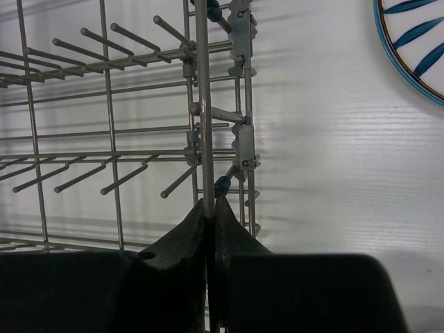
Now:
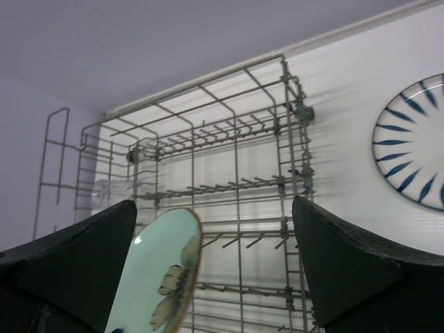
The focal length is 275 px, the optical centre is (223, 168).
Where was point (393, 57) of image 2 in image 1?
out of view
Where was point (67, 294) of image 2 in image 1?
on the gripper
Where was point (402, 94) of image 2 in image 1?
out of view
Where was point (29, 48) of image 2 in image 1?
out of view
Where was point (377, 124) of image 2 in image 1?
out of view
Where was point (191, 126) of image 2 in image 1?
out of view
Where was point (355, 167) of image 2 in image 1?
[331, 29]
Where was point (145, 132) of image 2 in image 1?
out of view
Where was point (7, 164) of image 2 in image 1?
out of view
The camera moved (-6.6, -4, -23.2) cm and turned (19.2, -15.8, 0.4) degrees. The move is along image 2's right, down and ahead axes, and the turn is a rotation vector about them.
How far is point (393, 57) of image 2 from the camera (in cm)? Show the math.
Same point in image 1: out of view, so can't triangulate
Depth ~ 45.7 cm
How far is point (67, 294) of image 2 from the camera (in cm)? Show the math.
Same point in image 1: it moves with the camera, so can't triangulate
Depth ~ 8.4 cm
